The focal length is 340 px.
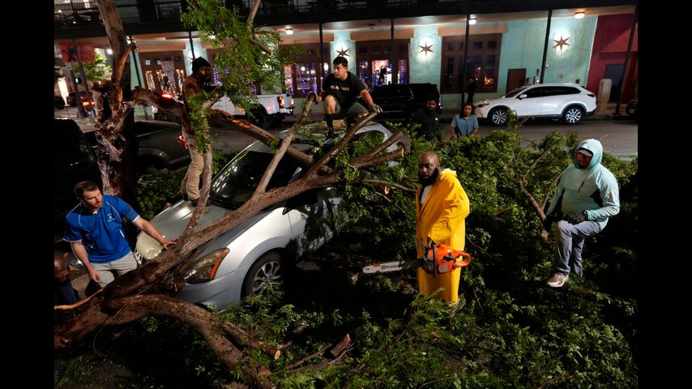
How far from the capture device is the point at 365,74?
1941 cm

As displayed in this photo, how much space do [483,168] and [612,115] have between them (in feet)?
47.3

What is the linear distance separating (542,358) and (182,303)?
3.27 metres

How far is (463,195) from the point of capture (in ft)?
10.2

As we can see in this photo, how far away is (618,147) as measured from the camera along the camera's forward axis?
1008 centimetres

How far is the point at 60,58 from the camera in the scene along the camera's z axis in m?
23.2

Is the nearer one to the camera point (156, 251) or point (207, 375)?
point (207, 375)

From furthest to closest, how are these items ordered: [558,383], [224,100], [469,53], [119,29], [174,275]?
[469,53]
[224,100]
[119,29]
[174,275]
[558,383]

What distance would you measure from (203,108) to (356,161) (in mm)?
2074

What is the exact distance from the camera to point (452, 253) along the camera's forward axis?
3078 mm

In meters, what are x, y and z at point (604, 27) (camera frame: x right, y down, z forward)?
(12.93, -8.38, 16.81)

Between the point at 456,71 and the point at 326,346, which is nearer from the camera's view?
the point at 326,346

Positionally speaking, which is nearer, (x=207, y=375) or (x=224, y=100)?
(x=207, y=375)

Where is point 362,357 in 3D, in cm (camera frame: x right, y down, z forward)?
(15, 145, 298)

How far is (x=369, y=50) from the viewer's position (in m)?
19.0

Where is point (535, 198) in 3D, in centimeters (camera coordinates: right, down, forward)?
(292, 6, 518)

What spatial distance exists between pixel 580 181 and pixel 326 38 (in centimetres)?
1778

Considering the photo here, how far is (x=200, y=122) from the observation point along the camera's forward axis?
4152 mm

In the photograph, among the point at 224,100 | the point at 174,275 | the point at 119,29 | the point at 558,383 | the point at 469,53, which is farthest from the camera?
the point at 469,53

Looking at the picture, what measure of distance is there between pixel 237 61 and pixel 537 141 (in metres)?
9.69

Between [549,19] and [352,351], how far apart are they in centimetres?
1789

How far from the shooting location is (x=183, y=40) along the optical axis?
19.5m

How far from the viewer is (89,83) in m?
27.1
